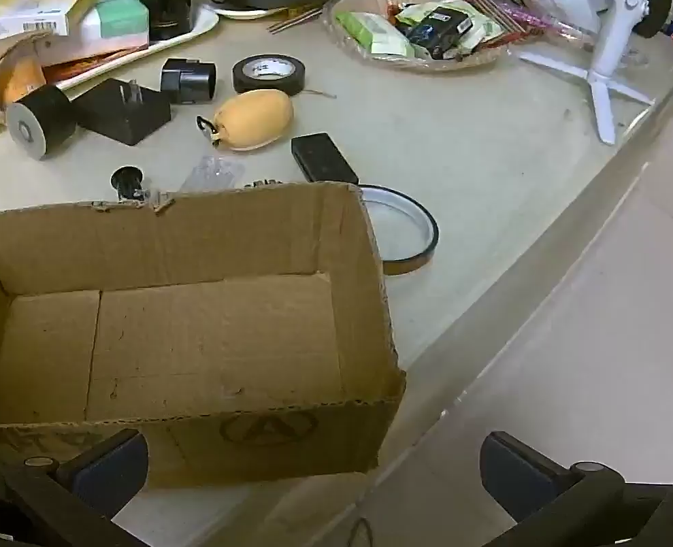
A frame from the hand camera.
**Question:** Who's farther from the camera here, point (243, 518) or point (318, 410)?
**Answer:** Point (243, 518)

**Question:** What depth does the camera see point (426, 103) at?
**Answer:** ~49.0 centimeters

**Question:** Tell me if point (243, 222) is nearer to the camera than 50 centimeters.
**Answer:** Yes

**Question:** How far does the camera sit from point (41, 288)?
**Answer:** ~28.2 centimeters

**Question:** Tell me the distance between the camera and point (90, 539).
**Answer:** ~6.0 centimeters

**Question:** How far back from the lens is point (190, 62)?
**Answer:** ~43.8 centimeters

